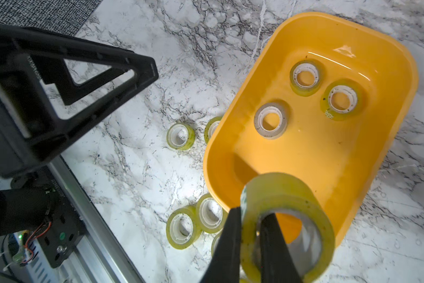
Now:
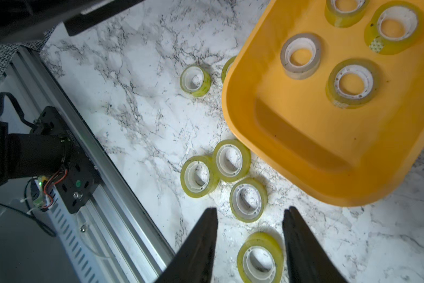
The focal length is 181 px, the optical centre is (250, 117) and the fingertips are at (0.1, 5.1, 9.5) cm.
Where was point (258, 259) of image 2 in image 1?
out of view
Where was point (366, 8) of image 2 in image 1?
[320, 84]
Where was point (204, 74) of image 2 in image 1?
[188, 131]
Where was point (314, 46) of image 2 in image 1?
[281, 114]
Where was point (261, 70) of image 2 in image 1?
[238, 131]
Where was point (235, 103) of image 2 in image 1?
[214, 165]
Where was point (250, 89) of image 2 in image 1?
[228, 149]
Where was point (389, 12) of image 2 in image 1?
[337, 88]
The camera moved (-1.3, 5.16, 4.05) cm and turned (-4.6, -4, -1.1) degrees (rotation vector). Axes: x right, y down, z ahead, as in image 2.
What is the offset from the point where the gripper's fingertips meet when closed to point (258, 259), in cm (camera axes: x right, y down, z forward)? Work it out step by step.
Same point in image 1: out of view, so can't triangulate
Depth by eye: about 21.0 cm
Right of the camera: about 0.9 cm
Down from the camera: about 15.3 cm
Offset = (right, down, depth) - fingertips = (0.9, 15.3, 21.0) - (0.1, 5.1, 9.5) = (0.8, 10.2, 11.5) cm
Is that point where the fingertips would close? no
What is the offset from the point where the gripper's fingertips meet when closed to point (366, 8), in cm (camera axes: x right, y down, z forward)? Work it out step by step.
Same point in image 1: (320, 84)
Lens distortion: small, but non-square pixels can throw off triangulation
Depth by eye: about 20.6 cm
Right of the camera: about 13.2 cm
Down from the camera: about -11.6 cm
Offset = (right, down, depth) - fingertips = (13.2, -11.6, 20.6) - (0.1, 5.1, 9.5) = (13.1, -16.7, 11.1) cm
Is that point where the fingertips would close? no
